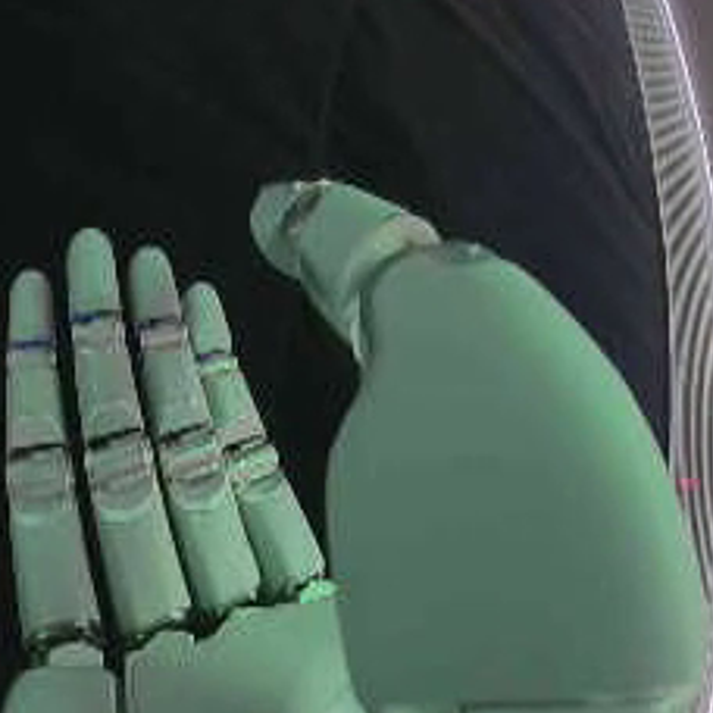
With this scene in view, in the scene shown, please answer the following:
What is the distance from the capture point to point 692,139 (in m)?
1.222

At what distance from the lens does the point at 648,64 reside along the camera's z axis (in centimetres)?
127.6

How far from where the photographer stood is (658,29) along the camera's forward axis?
4.258 feet

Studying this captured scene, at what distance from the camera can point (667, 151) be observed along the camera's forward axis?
1212 mm
